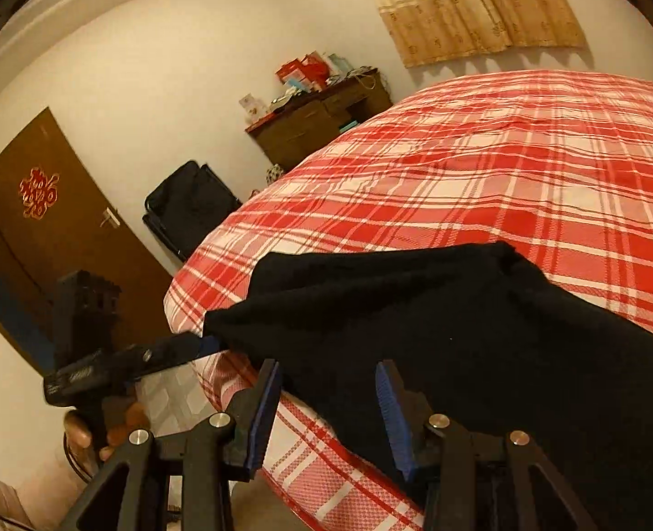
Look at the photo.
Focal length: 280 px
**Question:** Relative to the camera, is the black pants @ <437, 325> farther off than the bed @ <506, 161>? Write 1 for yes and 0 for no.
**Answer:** 0

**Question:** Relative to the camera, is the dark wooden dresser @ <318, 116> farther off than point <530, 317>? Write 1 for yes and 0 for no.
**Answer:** 1

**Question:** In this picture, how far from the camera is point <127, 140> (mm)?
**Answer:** Approx. 1448 mm

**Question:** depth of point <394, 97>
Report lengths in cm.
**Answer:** Approx. 215 cm

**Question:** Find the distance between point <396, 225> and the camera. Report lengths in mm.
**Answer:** Approx. 291 mm

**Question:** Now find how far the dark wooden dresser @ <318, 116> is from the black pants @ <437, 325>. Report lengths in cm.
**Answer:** Approx. 193 cm

